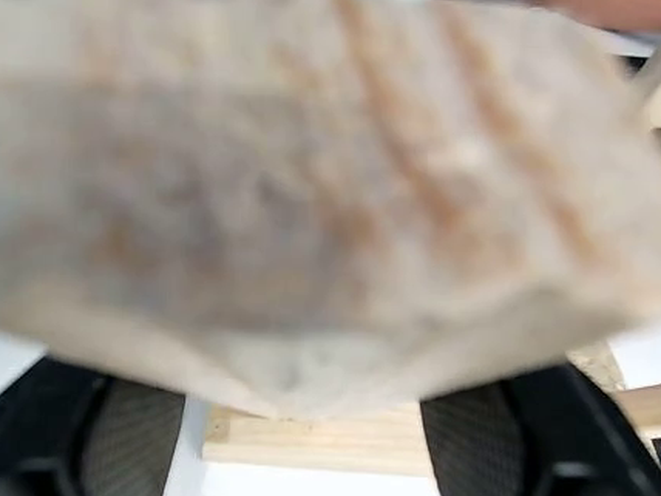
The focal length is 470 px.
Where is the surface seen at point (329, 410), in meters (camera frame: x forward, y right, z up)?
(0.070, 0.000, -0.024)

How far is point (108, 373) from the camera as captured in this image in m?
0.060

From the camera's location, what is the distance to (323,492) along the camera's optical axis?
0.217 metres

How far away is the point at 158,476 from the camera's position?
0.249 ft

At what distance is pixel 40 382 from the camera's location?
0.058m

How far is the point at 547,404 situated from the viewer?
6.3 centimetres

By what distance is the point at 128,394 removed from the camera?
0.206 ft

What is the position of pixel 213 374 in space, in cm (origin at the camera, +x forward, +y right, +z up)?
(5.9, -1.5, -1.6)

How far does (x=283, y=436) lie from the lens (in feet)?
0.712

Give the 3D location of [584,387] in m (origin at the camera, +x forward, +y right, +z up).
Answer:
(0.066, 0.033, -0.018)

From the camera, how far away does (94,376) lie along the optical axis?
59 millimetres

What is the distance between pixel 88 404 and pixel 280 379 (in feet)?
0.080

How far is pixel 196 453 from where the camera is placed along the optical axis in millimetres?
215
